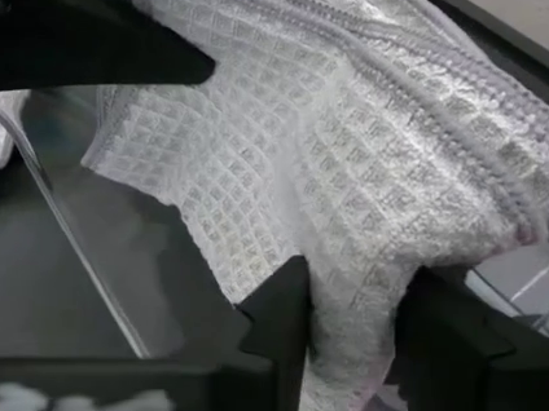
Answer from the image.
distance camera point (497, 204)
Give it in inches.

Point (497, 204) sits about 3.3 in away.

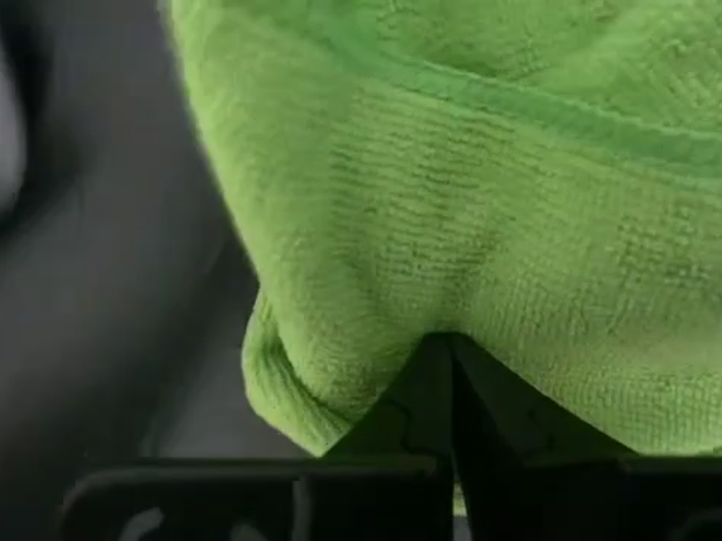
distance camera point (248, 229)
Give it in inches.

Point (248, 229) sits about 3.9 in away.

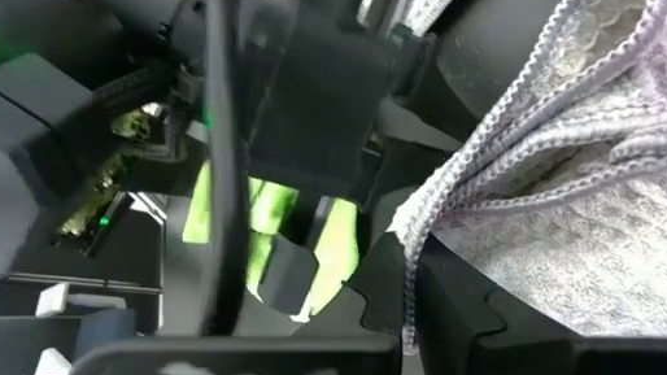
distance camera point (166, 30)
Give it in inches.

Point (166, 30) sits about 5.9 in away.

